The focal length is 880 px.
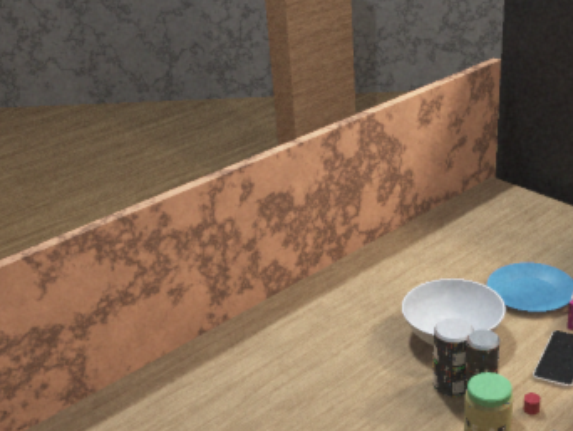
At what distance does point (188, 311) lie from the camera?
5.321 feet

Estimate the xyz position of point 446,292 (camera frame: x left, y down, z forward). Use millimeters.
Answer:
(-304, 146, 1647)

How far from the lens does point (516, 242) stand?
1.866 meters

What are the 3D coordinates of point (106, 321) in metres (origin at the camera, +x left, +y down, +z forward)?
(0.300, 0.178, 1.507)

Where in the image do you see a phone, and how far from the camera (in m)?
(562, 359), 1.488 m

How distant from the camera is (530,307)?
162.6 centimetres

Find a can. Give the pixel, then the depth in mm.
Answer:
[451, 356], 1396 mm

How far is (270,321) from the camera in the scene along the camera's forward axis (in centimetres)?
168.2

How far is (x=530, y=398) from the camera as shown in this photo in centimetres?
138.3

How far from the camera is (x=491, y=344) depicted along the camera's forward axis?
52.83 inches

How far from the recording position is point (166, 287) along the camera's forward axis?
157.0cm

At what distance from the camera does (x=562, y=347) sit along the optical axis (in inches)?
59.72
